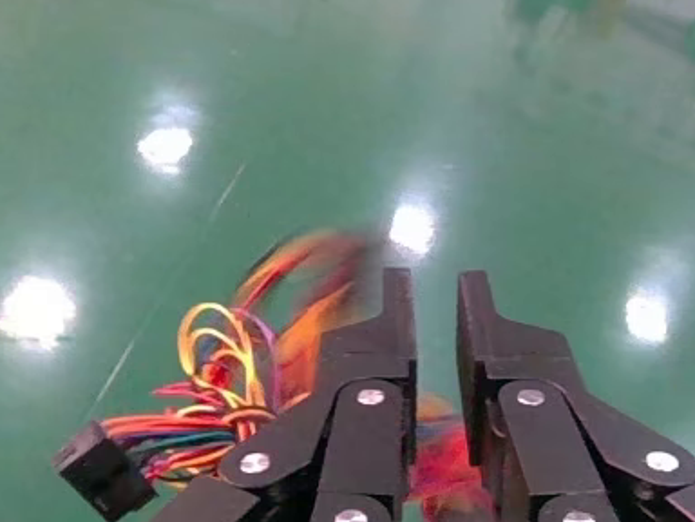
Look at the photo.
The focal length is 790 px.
distance from camera to the spot at (455, 158)? Measure in feet. Digits only.
Answer: 8.1
distance from camera to the spot at (210, 227)? Measure in feet. Digits only.
Answer: 6.2
distance from camera to the spot at (93, 394)? Measure in feet. Digits only.
Answer: 4.8
distance from camera to the spot at (66, 232)? Measure in feet. Digits only.
Answer: 5.8
distance from camera to the spot at (587, 164)? Measure in feet. Digits only.
Answer: 8.8
distance from camera to the spot at (62, 46)? Measure in feet. Digits only.
Answer: 7.7
Report the depth value at the spot at (643, 359). Measure in feet. Digits only.
Answer: 6.5
What's the length of the vector from the spot at (93, 394) to the spot at (66, 232)? Measure in feet. Digits only.
Answer: 1.5
